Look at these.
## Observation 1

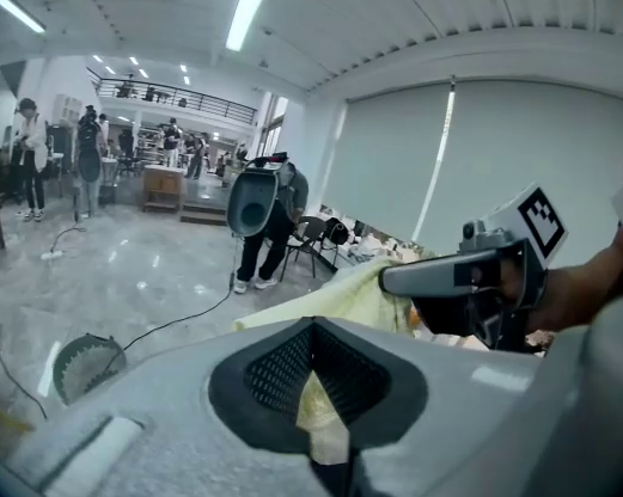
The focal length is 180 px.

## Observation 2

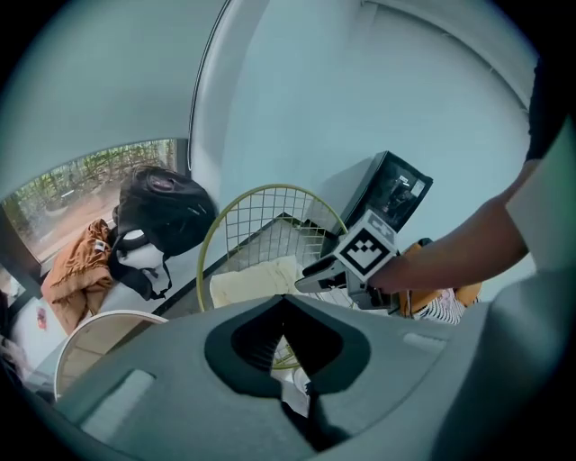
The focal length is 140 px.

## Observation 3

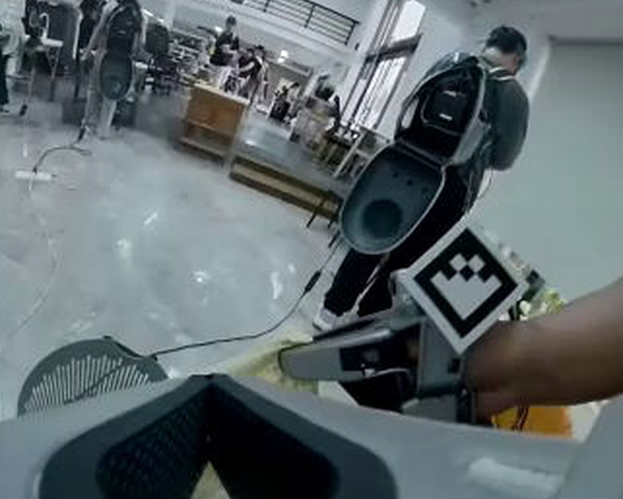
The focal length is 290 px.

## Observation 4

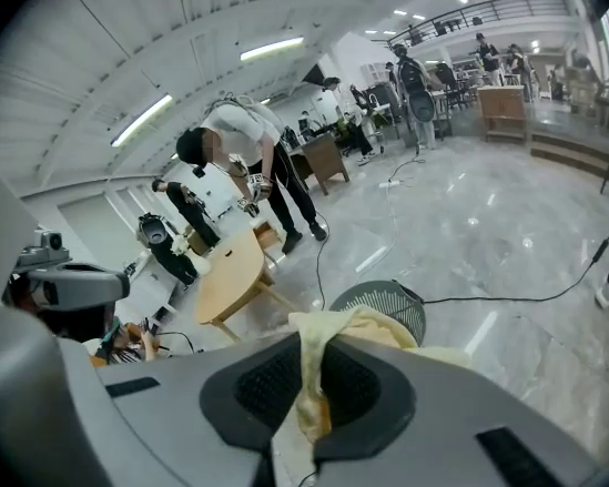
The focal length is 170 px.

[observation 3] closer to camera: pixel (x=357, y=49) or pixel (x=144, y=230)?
Pixel (x=144, y=230).
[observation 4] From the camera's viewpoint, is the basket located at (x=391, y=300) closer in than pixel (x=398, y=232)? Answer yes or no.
Yes.
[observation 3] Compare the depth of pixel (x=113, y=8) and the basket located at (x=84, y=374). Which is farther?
Pixel (x=113, y=8).
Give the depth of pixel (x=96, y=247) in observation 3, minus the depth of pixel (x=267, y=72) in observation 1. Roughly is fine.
-1.2 metres.
